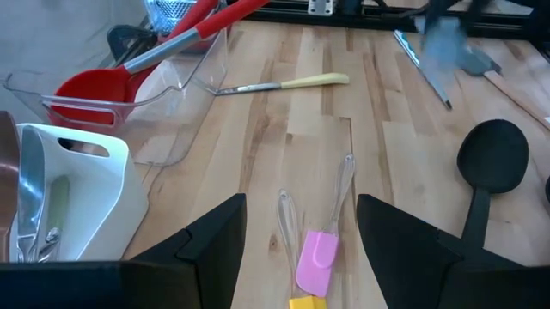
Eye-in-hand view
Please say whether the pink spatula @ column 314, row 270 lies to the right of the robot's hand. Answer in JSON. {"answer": true}
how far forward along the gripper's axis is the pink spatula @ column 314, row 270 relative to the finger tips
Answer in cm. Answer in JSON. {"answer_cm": 11}
